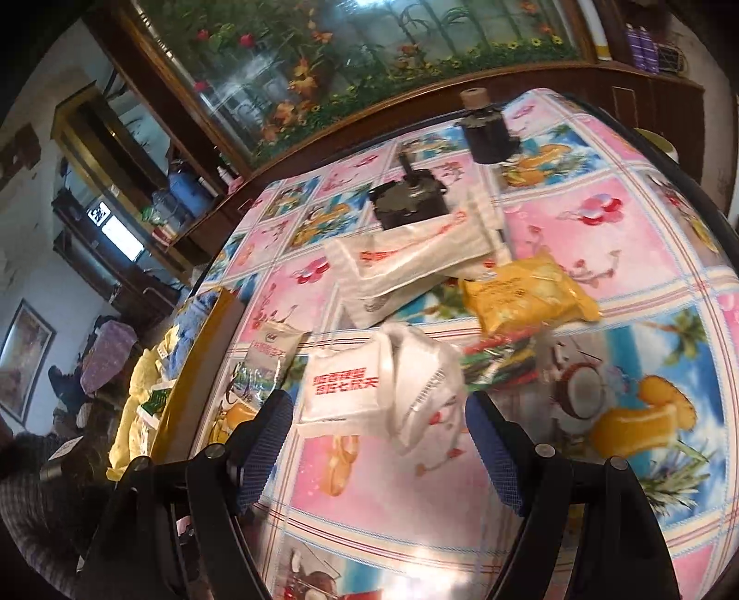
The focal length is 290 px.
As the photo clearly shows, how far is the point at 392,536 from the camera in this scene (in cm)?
12.7

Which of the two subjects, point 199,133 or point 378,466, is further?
point 199,133

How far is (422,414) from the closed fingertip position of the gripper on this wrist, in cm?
4.4

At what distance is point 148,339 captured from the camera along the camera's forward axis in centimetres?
309.8

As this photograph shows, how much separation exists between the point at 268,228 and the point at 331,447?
1.484 ft

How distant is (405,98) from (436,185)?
3.505 feet

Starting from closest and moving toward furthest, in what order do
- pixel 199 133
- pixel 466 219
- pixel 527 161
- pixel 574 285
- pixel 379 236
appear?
pixel 574 285 → pixel 466 219 → pixel 379 236 → pixel 527 161 → pixel 199 133

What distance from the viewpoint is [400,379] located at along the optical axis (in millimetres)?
170

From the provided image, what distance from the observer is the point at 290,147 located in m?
1.209

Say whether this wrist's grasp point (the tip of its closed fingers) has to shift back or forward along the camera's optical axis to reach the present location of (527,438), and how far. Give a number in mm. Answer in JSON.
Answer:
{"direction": "back", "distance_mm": 51}

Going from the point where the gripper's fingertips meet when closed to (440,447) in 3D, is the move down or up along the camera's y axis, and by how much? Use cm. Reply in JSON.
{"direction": "down", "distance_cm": 3.9}

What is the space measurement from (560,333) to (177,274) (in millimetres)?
2736

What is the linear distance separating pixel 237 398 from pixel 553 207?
14.10 inches

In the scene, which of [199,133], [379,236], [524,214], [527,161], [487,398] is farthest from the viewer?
[199,133]

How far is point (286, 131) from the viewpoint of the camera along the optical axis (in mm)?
1149

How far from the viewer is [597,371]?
0.126 m

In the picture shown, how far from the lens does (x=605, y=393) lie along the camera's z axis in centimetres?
11.7

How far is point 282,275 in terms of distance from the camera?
355 millimetres

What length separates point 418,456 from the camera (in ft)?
0.498

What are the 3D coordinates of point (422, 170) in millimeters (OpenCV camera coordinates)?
(41, -131, 228)

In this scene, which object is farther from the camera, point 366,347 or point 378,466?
point 366,347

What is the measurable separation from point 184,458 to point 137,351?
4.015 meters

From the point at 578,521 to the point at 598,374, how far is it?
0.273ft

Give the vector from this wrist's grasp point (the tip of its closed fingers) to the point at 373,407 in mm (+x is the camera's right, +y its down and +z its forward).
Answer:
(-3, 18, 37)

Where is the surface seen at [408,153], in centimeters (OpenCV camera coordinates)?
(5.3, -27.3, 41.6)

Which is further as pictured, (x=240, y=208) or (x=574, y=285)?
(x=240, y=208)

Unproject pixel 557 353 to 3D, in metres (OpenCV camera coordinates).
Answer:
(0.108, 0.022, 0.145)
